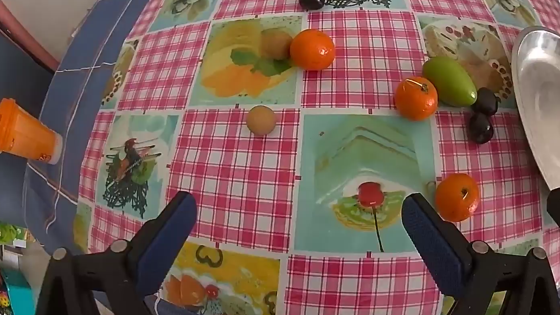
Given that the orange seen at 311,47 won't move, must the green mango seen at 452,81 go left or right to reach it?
left

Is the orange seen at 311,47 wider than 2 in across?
no

